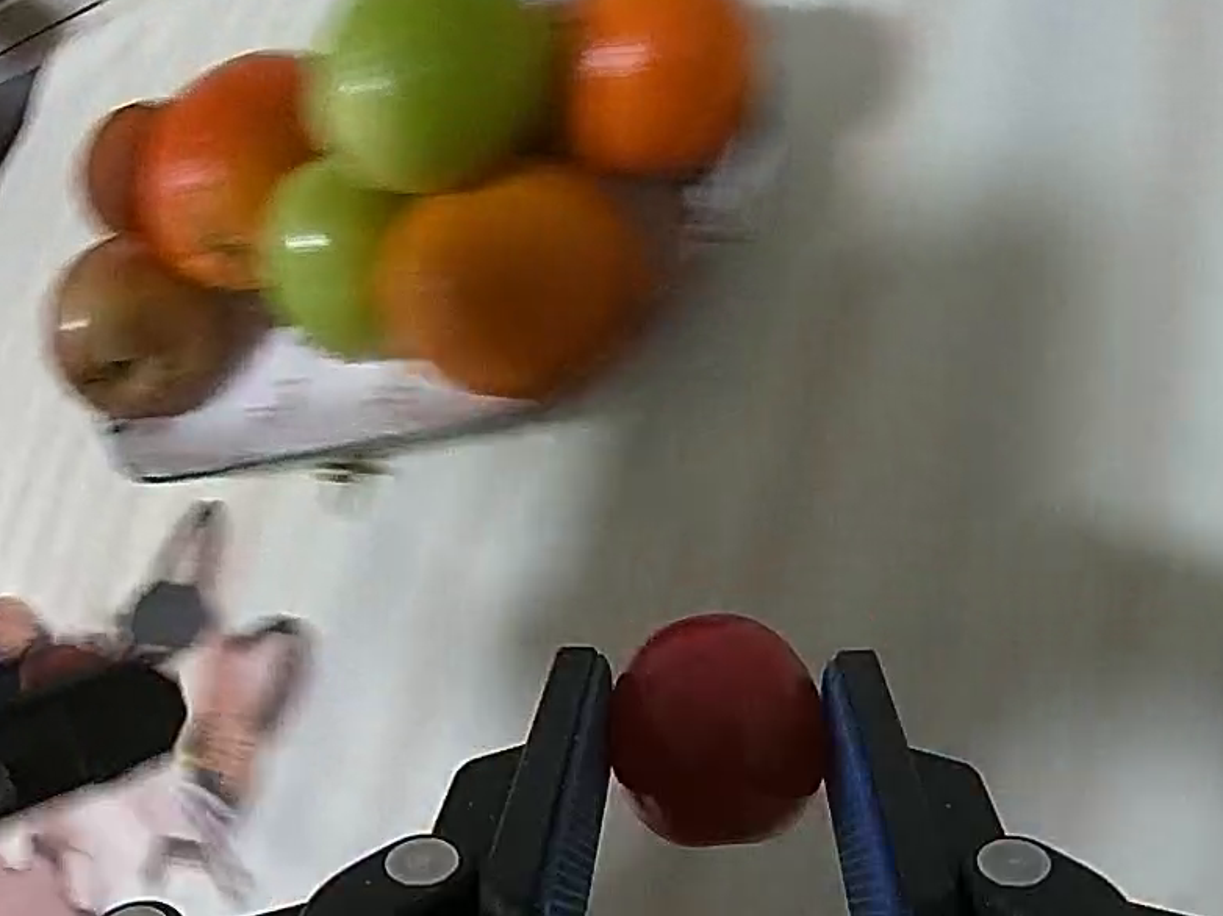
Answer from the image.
1. If you rotated this photo by 180 degrees, would the orange located at (515, 283) be the higher of the two, compared with the somewhat larger red tomato located at (715, 727)?
no
2. From the camera's view, which side of the somewhat larger red tomato located at (715, 727) faces away from the orange located at (515, 283), right or left, so a sideways reach there won't hit the orange located at (515, 283)?
right
3. After rotating the image 180 degrees, is the orange located at (515, 283) on the left or right of the somewhat larger red tomato located at (715, 727)?
right
4. If a level laser beam moves downward across the image from its top, which of the somewhat larger red tomato located at (715, 727) or the orange located at (515, 283) does it cross first?
the orange
